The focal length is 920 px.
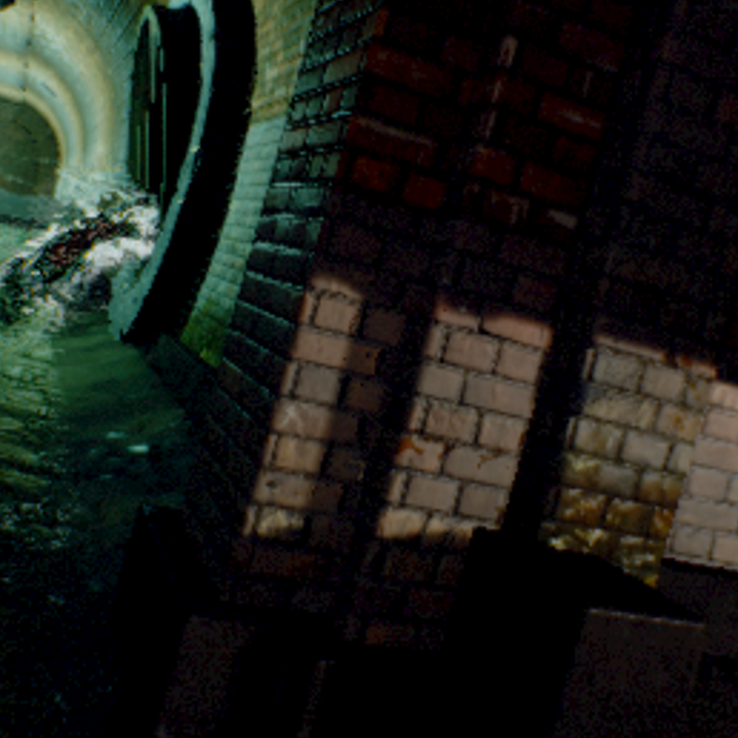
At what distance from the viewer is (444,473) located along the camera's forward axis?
2371mm

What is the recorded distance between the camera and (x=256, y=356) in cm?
258

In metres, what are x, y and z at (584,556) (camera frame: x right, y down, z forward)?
(0.56, 0.47, 2.43)

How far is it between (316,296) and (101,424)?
3521 mm

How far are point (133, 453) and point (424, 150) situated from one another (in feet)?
9.94

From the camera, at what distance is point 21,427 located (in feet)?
17.6

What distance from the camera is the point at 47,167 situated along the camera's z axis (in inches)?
1342

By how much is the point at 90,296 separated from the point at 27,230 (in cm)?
2493

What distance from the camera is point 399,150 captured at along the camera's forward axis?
2.33m

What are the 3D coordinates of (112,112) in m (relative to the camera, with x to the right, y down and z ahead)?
(-4.58, -4.62, 15.94)

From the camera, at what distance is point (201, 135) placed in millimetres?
6499

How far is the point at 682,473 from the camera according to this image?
2546mm

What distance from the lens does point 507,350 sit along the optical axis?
7.79ft

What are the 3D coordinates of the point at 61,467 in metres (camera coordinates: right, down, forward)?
(-1.55, 0.47, 4.65)

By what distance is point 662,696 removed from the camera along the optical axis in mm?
2098
